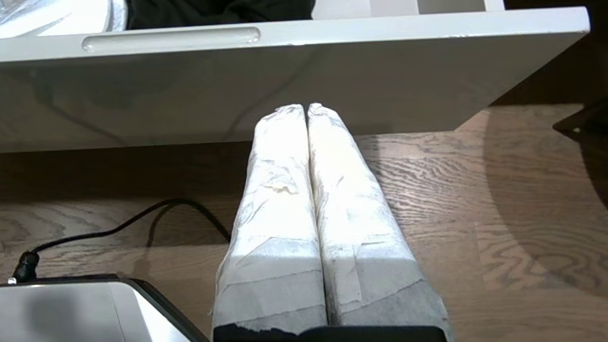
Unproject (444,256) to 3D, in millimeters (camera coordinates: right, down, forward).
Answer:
(259, 159, 841)

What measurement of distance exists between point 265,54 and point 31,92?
0.645ft

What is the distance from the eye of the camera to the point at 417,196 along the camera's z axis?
0.86m

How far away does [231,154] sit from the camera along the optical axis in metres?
0.87

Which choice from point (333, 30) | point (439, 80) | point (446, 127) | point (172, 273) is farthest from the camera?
point (172, 273)

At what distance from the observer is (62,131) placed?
43.4 centimetres

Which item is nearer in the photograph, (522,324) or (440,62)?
(440,62)

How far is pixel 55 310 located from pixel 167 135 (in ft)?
0.99

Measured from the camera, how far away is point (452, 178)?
867mm

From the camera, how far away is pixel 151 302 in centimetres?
57.7

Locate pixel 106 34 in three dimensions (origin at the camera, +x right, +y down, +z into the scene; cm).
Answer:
(-13.5, -9.3, 27.9)

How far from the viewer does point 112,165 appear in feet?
2.82

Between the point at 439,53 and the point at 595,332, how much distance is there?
0.80 m

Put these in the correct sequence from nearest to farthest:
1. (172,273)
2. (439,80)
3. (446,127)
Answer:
(439,80) < (446,127) < (172,273)

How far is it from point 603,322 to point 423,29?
842 millimetres

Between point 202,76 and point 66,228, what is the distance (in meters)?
0.67

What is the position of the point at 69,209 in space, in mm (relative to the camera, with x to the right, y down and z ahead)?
(-475, 79, 838)

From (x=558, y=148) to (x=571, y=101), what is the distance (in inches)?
4.15

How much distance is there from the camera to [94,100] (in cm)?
35.3

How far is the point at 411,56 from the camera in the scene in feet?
1.03

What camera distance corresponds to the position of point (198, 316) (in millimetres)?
813

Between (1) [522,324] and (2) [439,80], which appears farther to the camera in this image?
(1) [522,324]

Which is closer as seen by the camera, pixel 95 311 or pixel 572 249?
pixel 95 311
